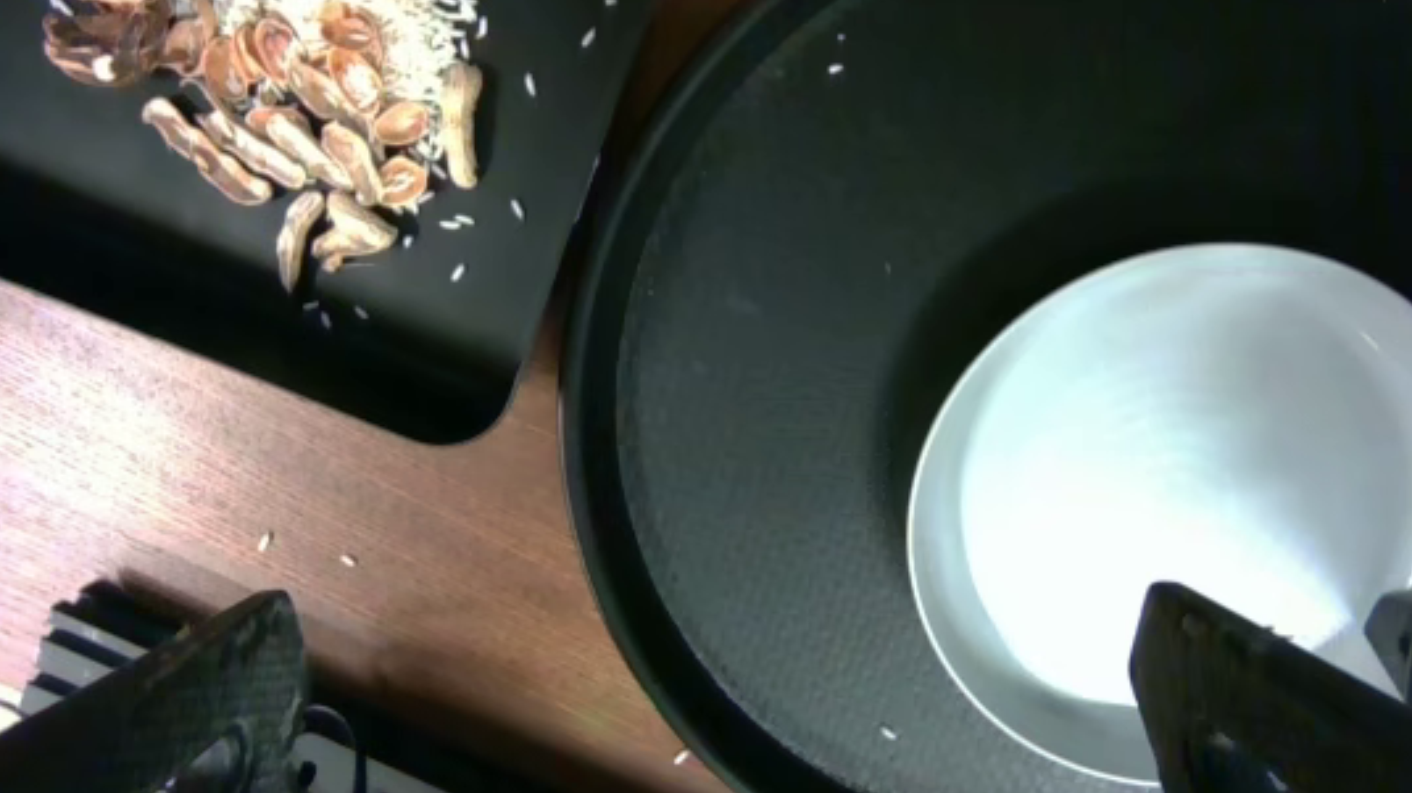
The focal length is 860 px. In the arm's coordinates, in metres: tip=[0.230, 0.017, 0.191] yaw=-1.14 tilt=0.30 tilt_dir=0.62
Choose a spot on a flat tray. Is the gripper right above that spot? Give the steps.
Flat tray: pixel (14, 198)
Where the gripper would land: (759, 336)
Error right in the picture ~ -0.265 m
Error up in the picture ~ 0.045 m
Picture right, in the arm's axes = (cos(yaw), sin(yaw)) = (cos(-1.14), sin(-1.14)) = (0.418, -0.909)
Picture up, in the arm's axes = (-sin(yaw), cos(yaw)) = (0.909, 0.418)
Move = error right * picture right + error up * picture up = -0.265 * (0.418, -0.909) + 0.045 * (0.909, 0.418) = (-0.070, 0.260) m
New position = tip + move = (0.230, 0.017) + (-0.070, 0.260) = (0.160, 0.277) m
Distance to move = sqrt((-0.070)**2 + 0.260**2) = 0.269 m
Lined up (within 0.02 m)? 0.269 >= 0.02, so no
